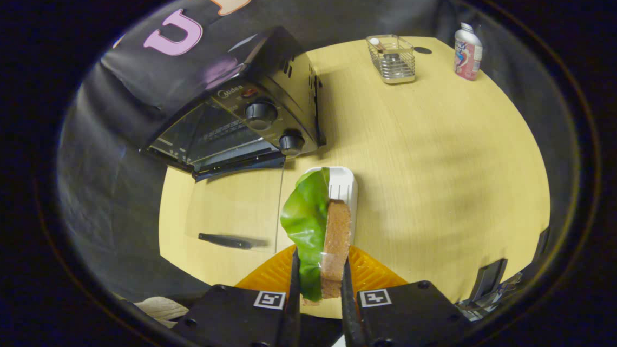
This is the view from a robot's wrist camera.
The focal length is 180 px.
Depth estimate for the orange ribbed plate @ column 371, row 274, please. Use metres.

about 0.086 meters

Guess how far the worktop @ column 431, row 160 is from the lens. Use metres.

about 0.217 meters

Report the depth value at the toaster oven @ column 252, row 111. Use metres.

about 0.178 meters

Along the viewing direction, how far away is the surface at column 324, row 47 (metres)?

about 0.458 meters

The surface at column 280, row 272 or the surface at column 221, row 82: which one is farther away from the camera?

the surface at column 221, row 82

